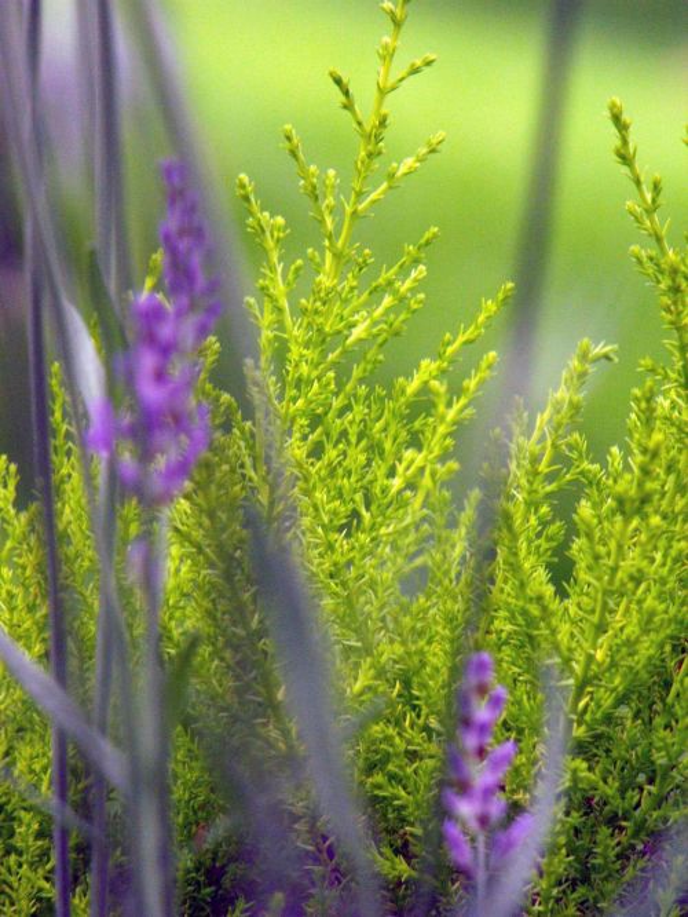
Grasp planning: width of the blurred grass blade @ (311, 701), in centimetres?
About 0.6 centimetres.
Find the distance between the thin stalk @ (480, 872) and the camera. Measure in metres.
About 0.271 metres.
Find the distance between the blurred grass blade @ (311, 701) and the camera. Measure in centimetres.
About 24.2 centimetres.
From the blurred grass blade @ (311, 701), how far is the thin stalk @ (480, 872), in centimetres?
About 4.9 centimetres.
